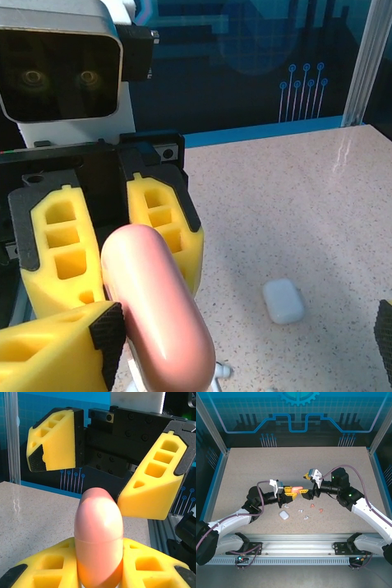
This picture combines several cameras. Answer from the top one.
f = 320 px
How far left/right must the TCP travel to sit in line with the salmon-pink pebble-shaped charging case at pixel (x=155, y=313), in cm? 2.6cm to the left.
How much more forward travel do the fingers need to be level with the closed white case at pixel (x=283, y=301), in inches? ~9.3in.
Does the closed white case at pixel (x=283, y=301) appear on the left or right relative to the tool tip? Right.
